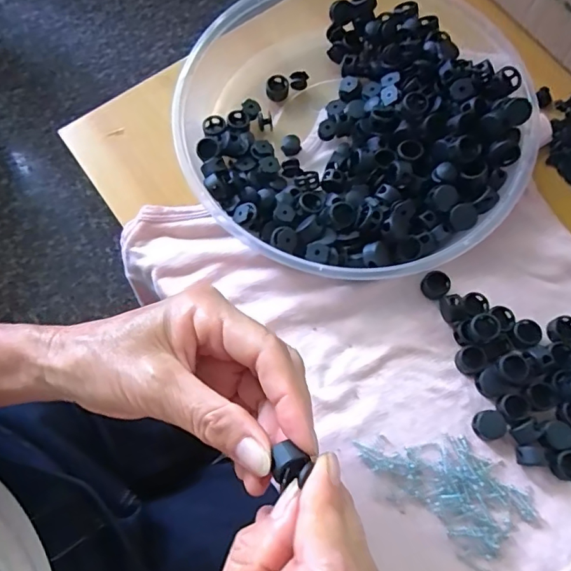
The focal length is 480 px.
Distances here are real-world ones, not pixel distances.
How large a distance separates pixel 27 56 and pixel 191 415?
111.2 cm

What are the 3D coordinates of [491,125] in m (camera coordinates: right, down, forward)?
(0.131, -0.102, 0.317)

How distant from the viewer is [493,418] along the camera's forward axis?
285 millimetres

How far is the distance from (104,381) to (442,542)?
0.683 ft

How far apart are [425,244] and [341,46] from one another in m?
0.168

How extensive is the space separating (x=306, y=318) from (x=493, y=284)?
0.412ft

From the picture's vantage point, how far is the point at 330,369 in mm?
303

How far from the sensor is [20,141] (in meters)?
0.969

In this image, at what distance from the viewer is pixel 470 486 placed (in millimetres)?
277

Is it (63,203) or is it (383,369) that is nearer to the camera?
(383,369)

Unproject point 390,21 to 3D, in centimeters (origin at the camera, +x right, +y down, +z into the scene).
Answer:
(7.7, -19.4, 36.3)

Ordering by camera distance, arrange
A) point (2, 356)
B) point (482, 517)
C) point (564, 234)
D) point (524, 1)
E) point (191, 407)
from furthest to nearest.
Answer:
point (524, 1) → point (564, 234) → point (482, 517) → point (2, 356) → point (191, 407)

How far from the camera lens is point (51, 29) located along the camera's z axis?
1056 mm

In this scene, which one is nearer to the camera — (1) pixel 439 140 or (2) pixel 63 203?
(1) pixel 439 140

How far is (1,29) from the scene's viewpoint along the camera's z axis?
104.8 centimetres

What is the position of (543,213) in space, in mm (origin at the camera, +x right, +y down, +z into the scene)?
(174, -48, 335)

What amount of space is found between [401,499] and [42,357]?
0.692ft

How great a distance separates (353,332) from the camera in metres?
0.314

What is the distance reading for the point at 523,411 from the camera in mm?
291

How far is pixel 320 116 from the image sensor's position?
36.3 cm

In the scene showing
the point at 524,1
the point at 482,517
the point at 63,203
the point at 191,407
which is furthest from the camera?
the point at 63,203

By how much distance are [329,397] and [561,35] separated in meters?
0.314

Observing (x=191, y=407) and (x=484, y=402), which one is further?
(x=484, y=402)
